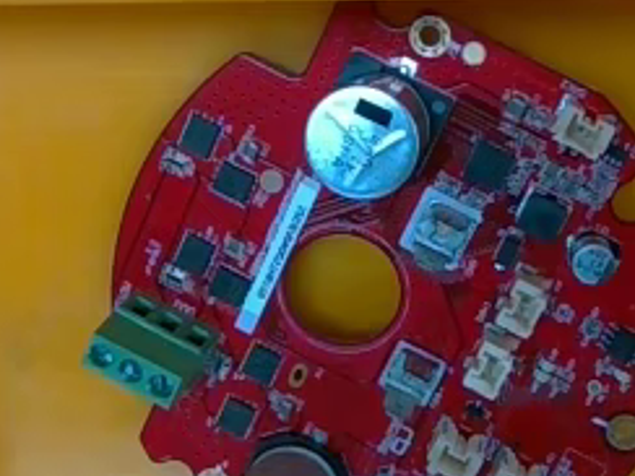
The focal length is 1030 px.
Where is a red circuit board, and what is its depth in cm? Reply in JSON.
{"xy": [563, 394], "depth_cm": 16.2}
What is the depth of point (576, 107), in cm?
14.9
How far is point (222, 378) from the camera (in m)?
0.17
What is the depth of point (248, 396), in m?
0.17
